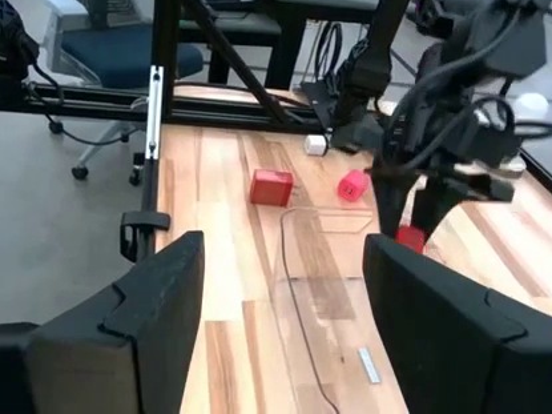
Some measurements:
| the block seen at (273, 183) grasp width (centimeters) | 5.8 |
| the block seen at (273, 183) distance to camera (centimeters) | 62.2 |
